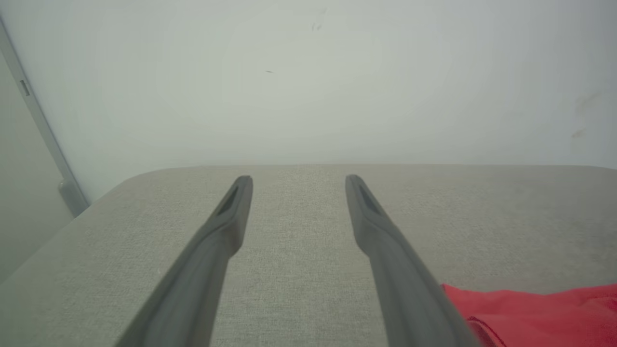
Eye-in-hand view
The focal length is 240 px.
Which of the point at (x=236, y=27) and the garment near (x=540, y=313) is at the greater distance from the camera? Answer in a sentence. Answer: From the camera's viewpoint, the farther of the point at (x=236, y=27) and the garment near (x=540, y=313) is the point at (x=236, y=27).
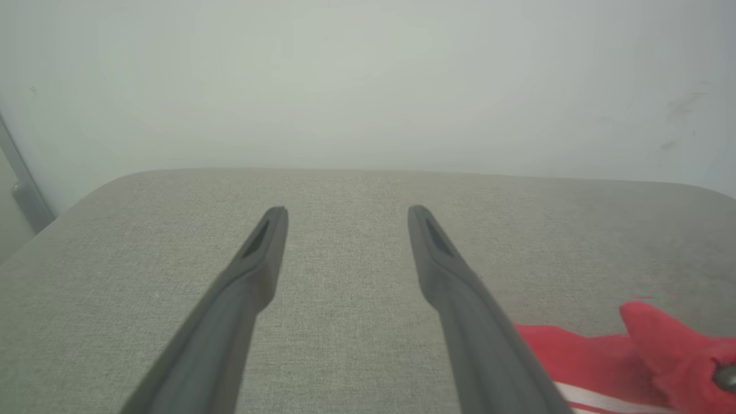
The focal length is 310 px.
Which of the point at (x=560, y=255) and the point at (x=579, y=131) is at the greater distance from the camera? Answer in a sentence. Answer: From the camera's viewpoint, the farther of the point at (x=560, y=255) and the point at (x=579, y=131) is the point at (x=579, y=131).
